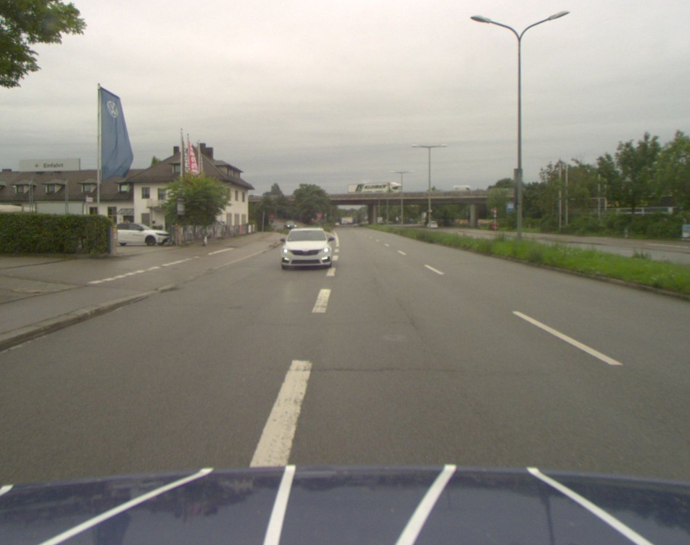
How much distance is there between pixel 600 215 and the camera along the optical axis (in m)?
58.1

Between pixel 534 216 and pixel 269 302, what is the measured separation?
226 ft

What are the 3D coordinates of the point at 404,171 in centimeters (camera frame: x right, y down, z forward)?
(767, -1412, 6598)

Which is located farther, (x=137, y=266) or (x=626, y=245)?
(x=626, y=245)

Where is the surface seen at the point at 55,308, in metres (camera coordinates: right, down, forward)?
(-5.86, 0.73, 8.94)

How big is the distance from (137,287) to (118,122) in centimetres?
1028

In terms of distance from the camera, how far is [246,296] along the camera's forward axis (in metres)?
11.1

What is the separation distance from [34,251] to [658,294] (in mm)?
20767

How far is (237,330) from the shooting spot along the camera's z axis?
7609 mm

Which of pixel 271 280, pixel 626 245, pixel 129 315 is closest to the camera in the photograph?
pixel 129 315

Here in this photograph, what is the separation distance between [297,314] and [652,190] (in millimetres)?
43217

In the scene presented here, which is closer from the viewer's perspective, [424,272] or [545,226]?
[424,272]

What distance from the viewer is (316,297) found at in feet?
35.0

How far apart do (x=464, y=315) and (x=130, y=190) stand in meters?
57.5

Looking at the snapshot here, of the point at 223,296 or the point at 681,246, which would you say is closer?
the point at 223,296

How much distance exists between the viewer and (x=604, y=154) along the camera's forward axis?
44.4m

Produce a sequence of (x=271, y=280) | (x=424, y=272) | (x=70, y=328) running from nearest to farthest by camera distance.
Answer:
(x=70, y=328), (x=271, y=280), (x=424, y=272)

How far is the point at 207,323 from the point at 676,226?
39.3 metres

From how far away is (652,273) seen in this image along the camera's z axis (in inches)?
434

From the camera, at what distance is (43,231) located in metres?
17.9

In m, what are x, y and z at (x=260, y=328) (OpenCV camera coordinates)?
(-1.46, 0.90, 7.78)

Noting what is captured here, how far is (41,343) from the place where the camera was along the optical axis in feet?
22.5

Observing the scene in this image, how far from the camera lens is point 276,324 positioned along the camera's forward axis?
804 cm
